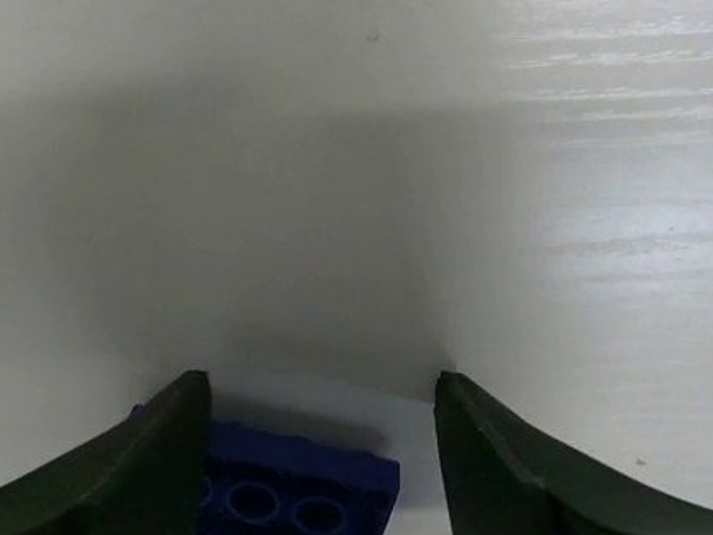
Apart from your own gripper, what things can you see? A dark blue toy brick, a pale tabletop
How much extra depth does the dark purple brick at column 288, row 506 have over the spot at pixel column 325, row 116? 30 mm.
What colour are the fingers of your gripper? My gripper's fingers are very dark, close to black.
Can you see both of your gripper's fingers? Yes, both are visible
